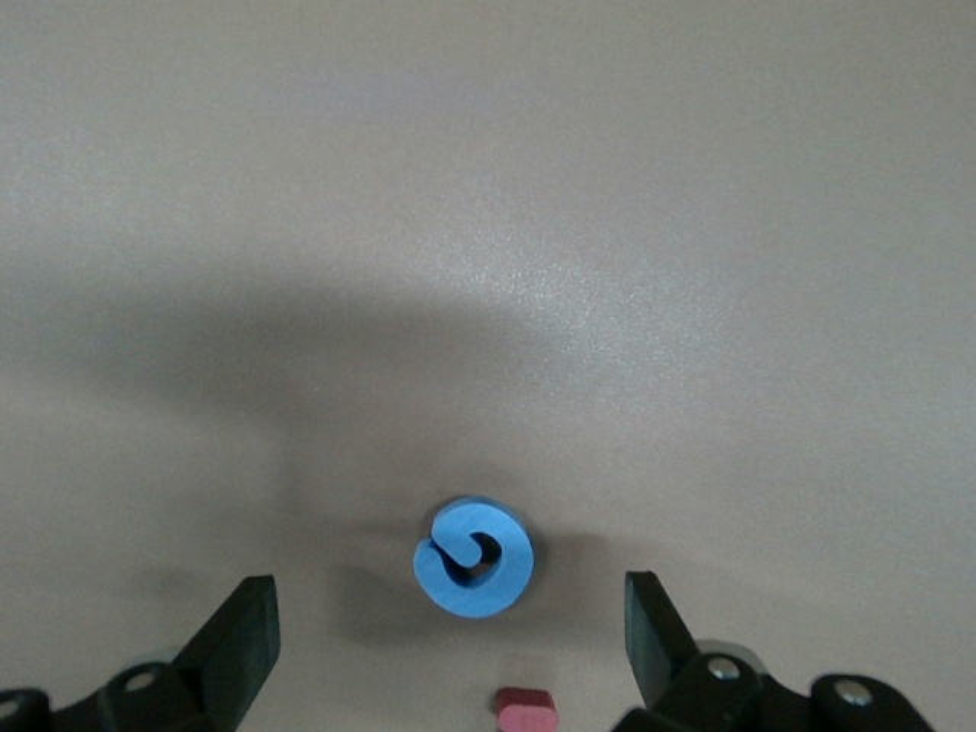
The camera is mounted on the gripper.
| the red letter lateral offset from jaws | 2.1 cm right |
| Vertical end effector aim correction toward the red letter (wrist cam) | down |
